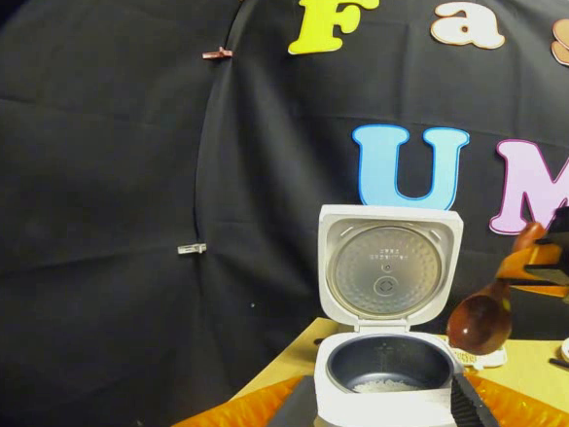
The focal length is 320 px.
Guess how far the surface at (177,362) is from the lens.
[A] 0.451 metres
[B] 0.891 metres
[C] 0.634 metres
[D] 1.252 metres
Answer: [B] 0.891 metres
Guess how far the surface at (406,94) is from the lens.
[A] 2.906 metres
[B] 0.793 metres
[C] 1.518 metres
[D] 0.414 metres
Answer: [B] 0.793 metres
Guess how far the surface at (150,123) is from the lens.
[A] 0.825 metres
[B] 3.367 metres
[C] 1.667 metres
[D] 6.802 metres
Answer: [A] 0.825 metres
